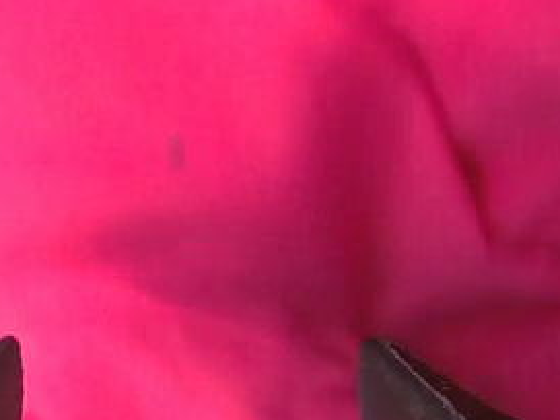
(1) Is the spot at (229, 106) less than 0.32 metres from the camera? (yes/no)
Solution: yes
(2) How far from the camera would you say the spot at (336, 106) is?
Solution: 0.132 metres
(3) From this vantage point, how far off is the spot at (377, 227)?
Solution: 0.137 metres
(4) Estimate how far from the lens the spot at (427, 44) is.
Solution: 0.126 metres
(5) please estimate depth for the spot at (250, 114)
Solution: 0.136 metres
